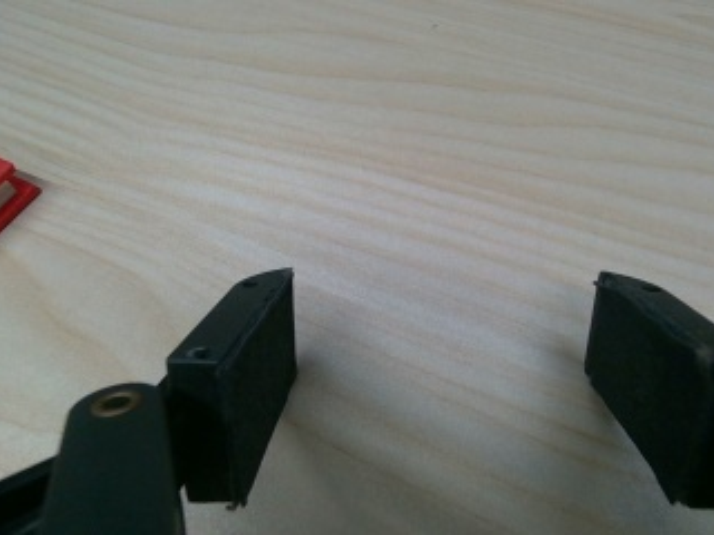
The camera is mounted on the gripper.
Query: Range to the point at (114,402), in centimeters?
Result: around 6.4 cm
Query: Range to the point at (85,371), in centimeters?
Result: around 11.0 cm
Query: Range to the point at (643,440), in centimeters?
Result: around 7.2 cm
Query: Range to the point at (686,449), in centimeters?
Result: around 6.3 cm
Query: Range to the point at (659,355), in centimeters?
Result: around 6.9 cm
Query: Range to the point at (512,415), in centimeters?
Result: around 9.8 cm
